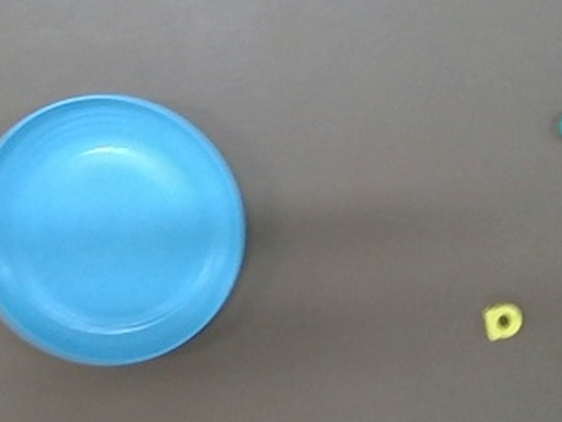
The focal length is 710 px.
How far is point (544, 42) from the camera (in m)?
0.499
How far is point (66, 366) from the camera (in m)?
0.553
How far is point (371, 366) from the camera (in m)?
0.545
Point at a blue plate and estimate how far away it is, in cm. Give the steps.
Pixel: (104, 218)
Edges: (104, 95), (104, 364)
Size in pixels = 364 - 95 = 269 px
Real size ≈ 19.7 cm
Distance from the camera = focal length * real size / size in pixels = 710 * 19.7 / 269 = 52.0 cm
